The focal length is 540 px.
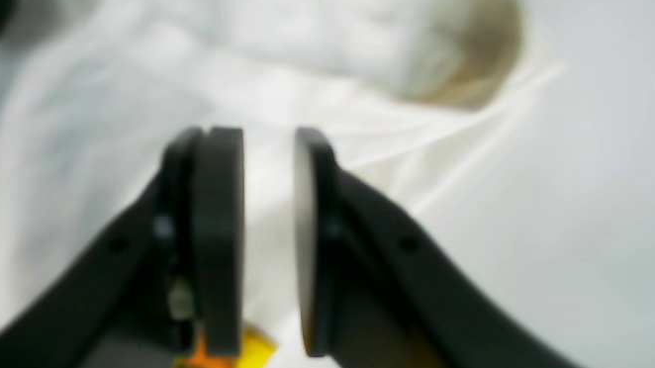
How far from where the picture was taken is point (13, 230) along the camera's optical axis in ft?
0.695

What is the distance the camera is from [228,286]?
0.091 meters

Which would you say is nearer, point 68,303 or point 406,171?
point 68,303

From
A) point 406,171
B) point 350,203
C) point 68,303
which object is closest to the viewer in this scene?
point 68,303

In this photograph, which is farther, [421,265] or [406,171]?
[406,171]

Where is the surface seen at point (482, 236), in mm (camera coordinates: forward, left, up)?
(220, -59, -21)

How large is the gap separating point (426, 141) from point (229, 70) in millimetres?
88

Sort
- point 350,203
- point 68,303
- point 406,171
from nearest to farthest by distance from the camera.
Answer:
point 68,303 → point 350,203 → point 406,171

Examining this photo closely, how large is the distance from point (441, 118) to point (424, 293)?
0.527 ft

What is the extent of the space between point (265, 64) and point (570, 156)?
130 mm

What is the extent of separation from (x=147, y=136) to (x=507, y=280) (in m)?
0.155

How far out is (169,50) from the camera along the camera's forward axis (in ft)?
0.770

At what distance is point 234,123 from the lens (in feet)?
0.741

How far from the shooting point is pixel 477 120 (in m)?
0.229

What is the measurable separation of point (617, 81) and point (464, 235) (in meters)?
0.093

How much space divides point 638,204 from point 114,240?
0.690 ft

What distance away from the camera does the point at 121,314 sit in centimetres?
7.0

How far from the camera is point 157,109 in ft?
0.746

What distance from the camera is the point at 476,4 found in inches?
9.73

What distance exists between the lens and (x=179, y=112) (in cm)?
22.7

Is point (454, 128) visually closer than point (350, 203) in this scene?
No

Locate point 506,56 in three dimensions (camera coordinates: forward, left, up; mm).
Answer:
(237, -73, 53)

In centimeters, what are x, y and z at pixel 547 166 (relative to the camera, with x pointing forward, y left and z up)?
(22.9, -8.7, 0.7)
